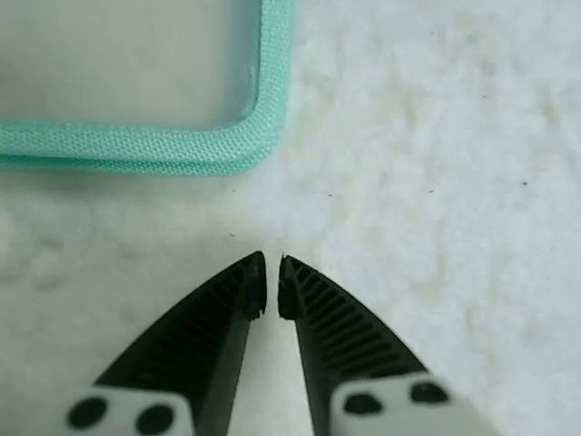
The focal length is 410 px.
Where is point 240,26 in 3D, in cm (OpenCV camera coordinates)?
(-2.4, -7.7, 16.5)

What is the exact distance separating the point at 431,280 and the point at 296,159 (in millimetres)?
76

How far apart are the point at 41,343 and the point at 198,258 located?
0.063 meters

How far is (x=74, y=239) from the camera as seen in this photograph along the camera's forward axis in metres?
0.154

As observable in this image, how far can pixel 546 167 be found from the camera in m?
0.181

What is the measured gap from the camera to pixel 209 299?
4.44 inches

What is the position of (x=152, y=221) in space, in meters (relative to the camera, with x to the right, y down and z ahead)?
(-0.057, 0.001, 0.157)

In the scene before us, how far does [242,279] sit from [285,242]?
0.131 feet

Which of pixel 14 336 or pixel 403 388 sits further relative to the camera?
pixel 14 336

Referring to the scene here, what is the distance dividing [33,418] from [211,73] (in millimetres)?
143

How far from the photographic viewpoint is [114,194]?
6.06 inches

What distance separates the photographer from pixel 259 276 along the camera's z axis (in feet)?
0.414

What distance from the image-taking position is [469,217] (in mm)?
177

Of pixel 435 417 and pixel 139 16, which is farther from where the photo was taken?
pixel 139 16

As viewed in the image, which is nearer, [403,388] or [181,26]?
[403,388]

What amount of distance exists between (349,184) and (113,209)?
92mm

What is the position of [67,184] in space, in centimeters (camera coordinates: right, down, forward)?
(-8.7, -1.3, 15.5)

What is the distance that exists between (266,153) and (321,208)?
31 millimetres

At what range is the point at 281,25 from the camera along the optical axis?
159 mm

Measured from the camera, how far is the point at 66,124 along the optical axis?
144 millimetres

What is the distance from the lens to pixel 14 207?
0.150 m
